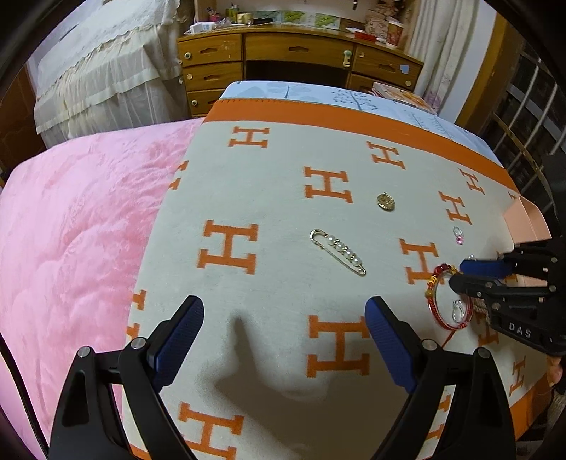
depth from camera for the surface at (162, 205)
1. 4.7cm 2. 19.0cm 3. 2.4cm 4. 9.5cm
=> 2.
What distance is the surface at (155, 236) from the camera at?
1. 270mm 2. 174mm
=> 2.
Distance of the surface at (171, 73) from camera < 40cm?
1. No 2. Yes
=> 1.
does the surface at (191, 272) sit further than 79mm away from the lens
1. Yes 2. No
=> 1.
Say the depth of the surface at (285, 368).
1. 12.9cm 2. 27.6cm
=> 1.
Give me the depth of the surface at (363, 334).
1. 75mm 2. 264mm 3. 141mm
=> 3.
